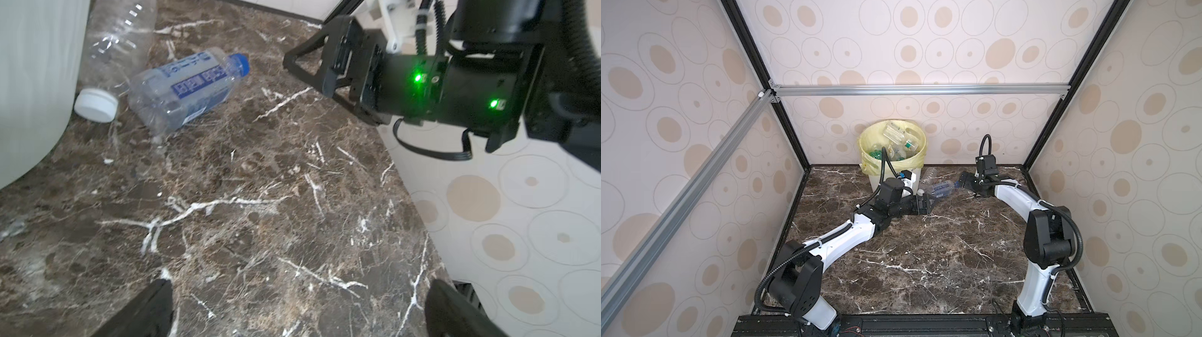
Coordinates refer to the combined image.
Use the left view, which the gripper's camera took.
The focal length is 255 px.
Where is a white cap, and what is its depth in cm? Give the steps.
Pixel: (96, 106)
Edge pixels: (91, 120), (101, 89)
Apparent size = √((101 − 91)² + (120 − 89)²) = 33 px
Actual size ≈ 3.2 cm
Distance from the camera = focal length × actual size ÷ apparent size = 255 × 3.2 ÷ 33 = 24.7 cm
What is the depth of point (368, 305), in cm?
39.2
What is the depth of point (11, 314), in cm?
18.3
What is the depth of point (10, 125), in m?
0.149
